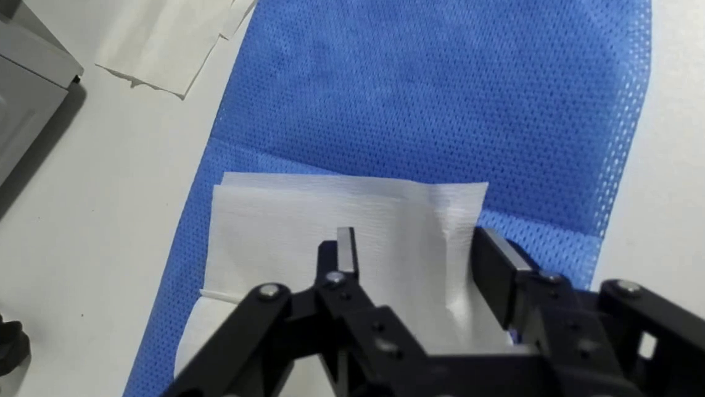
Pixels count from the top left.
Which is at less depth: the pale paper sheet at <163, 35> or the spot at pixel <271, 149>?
spot at pixel <271, 149>
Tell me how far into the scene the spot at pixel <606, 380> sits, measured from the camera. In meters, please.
0.078
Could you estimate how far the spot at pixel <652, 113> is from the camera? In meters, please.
0.212
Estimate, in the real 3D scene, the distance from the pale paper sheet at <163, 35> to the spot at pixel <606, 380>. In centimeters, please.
40.9
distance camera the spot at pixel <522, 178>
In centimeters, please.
23.1
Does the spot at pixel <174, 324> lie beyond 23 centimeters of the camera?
Yep.
